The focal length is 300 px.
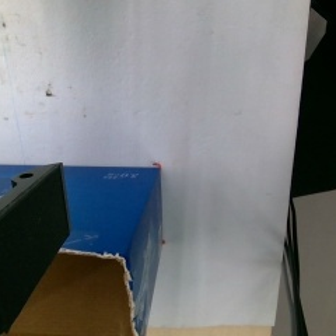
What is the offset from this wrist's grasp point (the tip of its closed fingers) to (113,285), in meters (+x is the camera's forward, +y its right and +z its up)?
(0.080, -0.049, -0.066)

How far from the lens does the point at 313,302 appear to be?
1.042 meters

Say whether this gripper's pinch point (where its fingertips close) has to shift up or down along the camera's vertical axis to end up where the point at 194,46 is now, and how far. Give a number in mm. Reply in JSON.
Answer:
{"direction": "up", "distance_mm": 124}

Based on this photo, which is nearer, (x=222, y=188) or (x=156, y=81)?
(x=156, y=81)

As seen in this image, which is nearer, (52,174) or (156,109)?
(52,174)

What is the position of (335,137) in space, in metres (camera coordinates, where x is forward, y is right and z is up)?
(0.402, 0.228, 0.041)

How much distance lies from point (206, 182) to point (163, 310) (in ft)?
0.610

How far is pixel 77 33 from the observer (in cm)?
29.9

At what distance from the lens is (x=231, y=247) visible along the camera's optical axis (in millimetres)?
357

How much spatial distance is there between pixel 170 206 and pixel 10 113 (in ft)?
0.651

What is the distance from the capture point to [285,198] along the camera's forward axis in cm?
33.2

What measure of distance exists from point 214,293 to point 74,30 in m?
0.338

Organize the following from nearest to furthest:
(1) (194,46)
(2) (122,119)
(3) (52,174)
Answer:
(3) (52,174), (1) (194,46), (2) (122,119)

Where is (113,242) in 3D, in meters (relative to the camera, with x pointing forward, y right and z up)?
(0.196, -0.034, -0.048)

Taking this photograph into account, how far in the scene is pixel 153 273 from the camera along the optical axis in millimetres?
279

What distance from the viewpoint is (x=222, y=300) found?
0.383 metres

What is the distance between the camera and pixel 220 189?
0.335 m

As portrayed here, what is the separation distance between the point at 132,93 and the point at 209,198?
140 mm

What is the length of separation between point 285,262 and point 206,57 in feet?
0.837

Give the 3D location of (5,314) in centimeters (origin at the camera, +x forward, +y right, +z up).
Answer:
(6.7, -3.5, -3.2)

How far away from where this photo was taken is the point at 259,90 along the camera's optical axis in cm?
29.8

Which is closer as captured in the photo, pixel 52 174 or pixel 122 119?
pixel 52 174

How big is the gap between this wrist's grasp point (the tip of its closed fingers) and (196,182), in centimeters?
22.3

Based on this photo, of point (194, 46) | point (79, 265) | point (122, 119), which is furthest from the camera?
point (122, 119)

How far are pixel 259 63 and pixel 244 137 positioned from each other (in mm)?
74

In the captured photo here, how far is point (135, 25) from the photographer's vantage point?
29.2 cm

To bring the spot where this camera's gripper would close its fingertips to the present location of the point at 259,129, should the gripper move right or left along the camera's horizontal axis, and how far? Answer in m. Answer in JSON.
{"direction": "right", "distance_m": 0.080}
